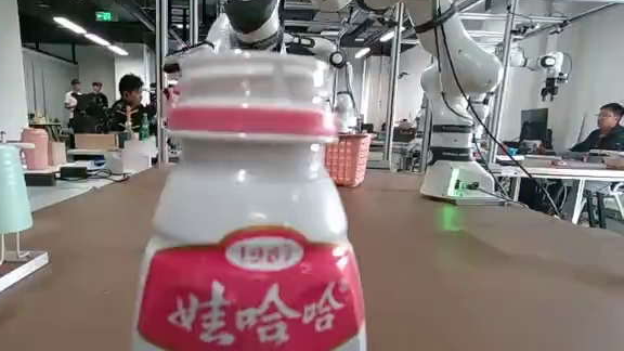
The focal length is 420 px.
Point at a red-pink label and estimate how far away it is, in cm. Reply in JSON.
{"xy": [257, 303], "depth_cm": 8.3}
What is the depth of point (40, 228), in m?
0.730
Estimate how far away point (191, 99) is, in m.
0.089
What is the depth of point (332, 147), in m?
1.391
